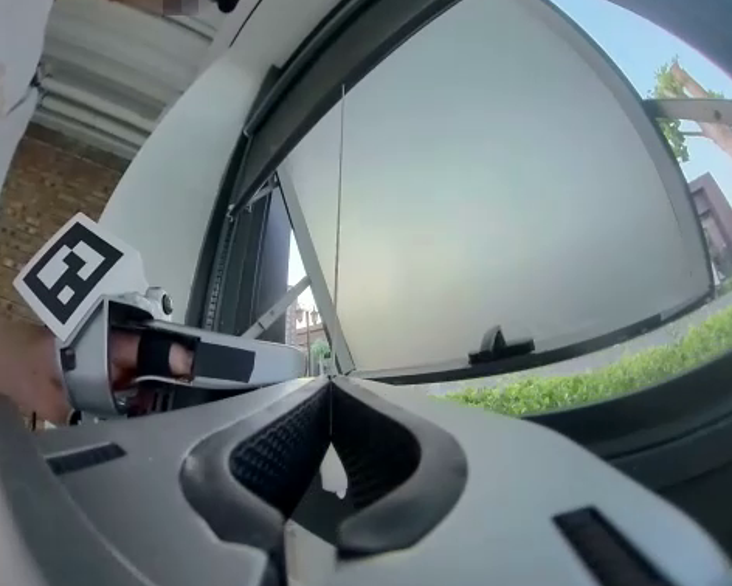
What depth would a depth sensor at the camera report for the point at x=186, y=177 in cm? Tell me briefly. That's 46.6 cm.
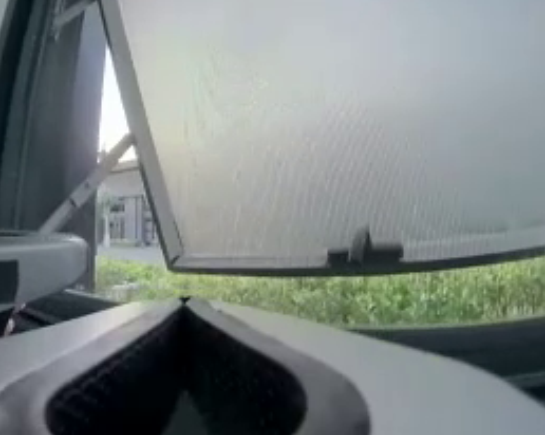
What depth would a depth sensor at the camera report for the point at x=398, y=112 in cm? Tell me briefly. That's 46.3 cm.
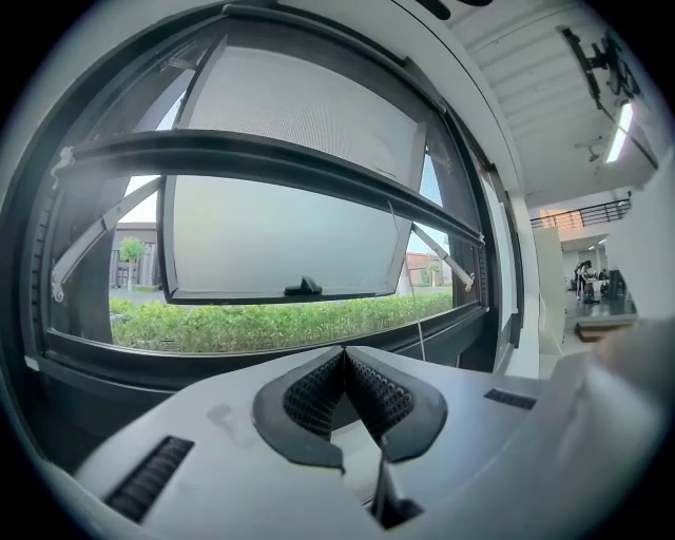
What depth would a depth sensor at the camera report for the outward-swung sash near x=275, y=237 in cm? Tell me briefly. That's 41.5 cm.
